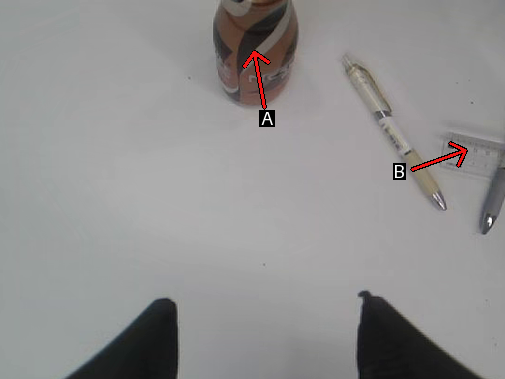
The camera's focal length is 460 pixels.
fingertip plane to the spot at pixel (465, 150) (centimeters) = 27.0
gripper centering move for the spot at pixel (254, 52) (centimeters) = 0.7 to the left, then 6.1 up
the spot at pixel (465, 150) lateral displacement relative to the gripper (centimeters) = 16.3 to the right
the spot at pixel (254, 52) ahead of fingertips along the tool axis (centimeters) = 20.0
